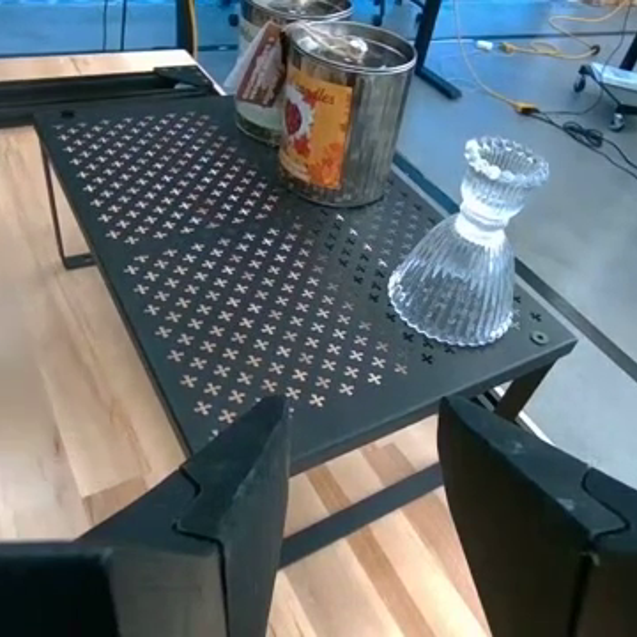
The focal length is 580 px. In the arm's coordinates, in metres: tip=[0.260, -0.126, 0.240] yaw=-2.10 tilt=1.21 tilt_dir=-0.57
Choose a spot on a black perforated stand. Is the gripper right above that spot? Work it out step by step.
Black perforated stand: at (246, 271)
Going straight down, the gripper lands: below the picture
Error right in the picture ≈ -0.037 m
Error up in the picture ≈ 0.178 m
Picture right, in the arm's axes = (cos(yaw), sin(yaw)) = (cos(-2.10), sin(-2.10)) = (-0.505, -0.863)
Picture up, in the arm's axes = (-sin(yaw), cos(yaw)) = (0.863, -0.505)
Move = error right × picture right + error up × picture up = -0.037 × (-0.505, -0.863) + 0.178 × (0.863, -0.505) = (0.172, -0.058) m
Target = tip + move = (0.260, -0.126) + (0.172, -0.058) = (0.432, -0.184) m
Distance to move = √(0.172² + (-0.058)²) = 0.182 m
Lined up (within 0.02 m)? 0.182 ≥ 0.02, so no
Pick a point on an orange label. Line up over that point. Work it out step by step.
Orange label: at (317, 99)
Going straight down, the gripper lands: below the picture
Error right in the picture ≈ -0.007 m
Error up in the picture ≈ 0.254 m
Picture right, in the arm's axes = (cos(yaw), sin(yaw)) = (cos(-2.10), sin(-2.10)) = (-0.505, -0.863)
Picture up, in the arm's axes = (-sin(yaw), cos(yaw)) = (0.863, -0.505)
Move = error right × picture right + error up × picture up = -0.007 × (-0.505, -0.863) + 0.254 × (0.863, -0.505) = (0.223, -0.122) m
Target = tip + move = (0.260, -0.126) + (0.223, -0.122) = (0.483, -0.248) m
Distance to move = √(0.223² + (-0.122)²) = 0.254 m
Already lined up (within 0.02 m)? 0.254 ≥ 0.02, so no
